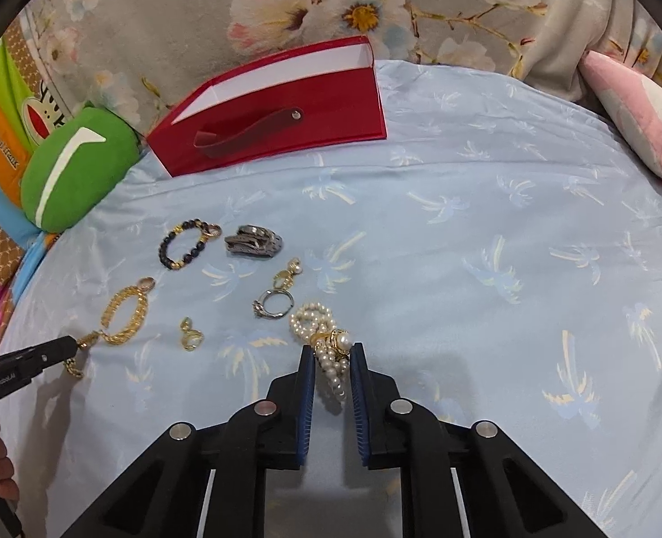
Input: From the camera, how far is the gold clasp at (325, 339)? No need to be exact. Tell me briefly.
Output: Roughly 14cm.
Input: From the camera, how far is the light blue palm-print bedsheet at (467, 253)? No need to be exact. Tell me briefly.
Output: Roughly 17cm.
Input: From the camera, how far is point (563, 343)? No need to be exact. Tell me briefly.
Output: Roughly 11cm.
